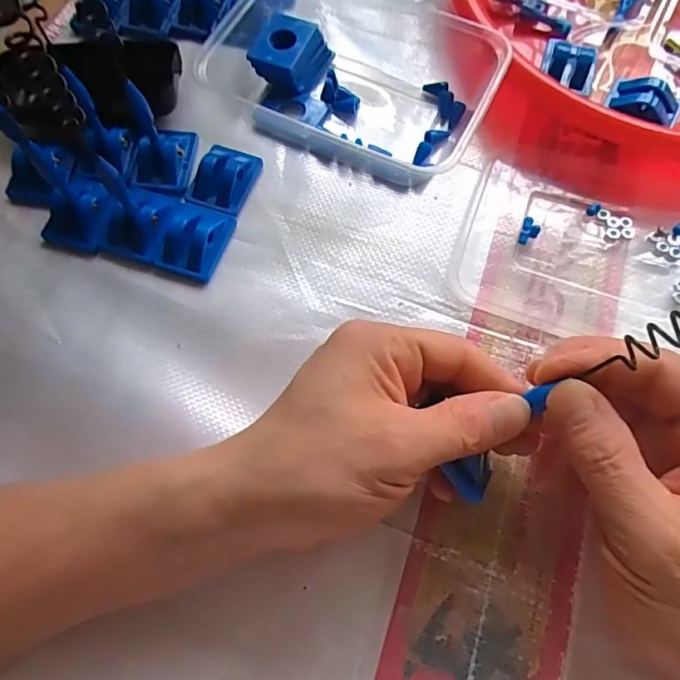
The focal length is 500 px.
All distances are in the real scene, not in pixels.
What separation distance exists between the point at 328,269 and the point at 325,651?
0.190 m

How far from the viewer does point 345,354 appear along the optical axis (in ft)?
0.627

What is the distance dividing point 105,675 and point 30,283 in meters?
0.204

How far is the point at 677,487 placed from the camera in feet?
0.574

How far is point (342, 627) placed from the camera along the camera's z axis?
0.724 feet

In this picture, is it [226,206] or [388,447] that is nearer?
[388,447]

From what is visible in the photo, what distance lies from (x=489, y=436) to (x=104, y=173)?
0.740ft

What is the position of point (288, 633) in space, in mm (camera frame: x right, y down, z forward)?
(-22, 127, 216)

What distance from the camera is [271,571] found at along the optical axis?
0.220 meters

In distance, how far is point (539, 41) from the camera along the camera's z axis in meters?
0.359

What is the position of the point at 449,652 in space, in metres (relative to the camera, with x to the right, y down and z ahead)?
(0.047, 0.135, 0.216)

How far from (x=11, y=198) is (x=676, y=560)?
1.243ft

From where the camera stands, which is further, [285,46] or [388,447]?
[285,46]

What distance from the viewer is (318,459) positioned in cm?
17.0

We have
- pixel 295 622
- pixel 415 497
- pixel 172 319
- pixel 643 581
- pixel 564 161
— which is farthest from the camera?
pixel 564 161

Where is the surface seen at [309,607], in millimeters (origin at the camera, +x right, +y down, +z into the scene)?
(-13, 118, 221)

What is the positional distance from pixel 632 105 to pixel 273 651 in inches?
14.36

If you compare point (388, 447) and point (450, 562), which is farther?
point (450, 562)

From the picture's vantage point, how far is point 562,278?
0.284 m

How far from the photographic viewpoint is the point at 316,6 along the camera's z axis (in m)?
0.374

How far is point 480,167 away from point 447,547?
22.2cm

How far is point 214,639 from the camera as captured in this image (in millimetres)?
211

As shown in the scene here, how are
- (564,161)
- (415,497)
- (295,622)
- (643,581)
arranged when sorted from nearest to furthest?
(643,581) → (295,622) → (415,497) → (564,161)
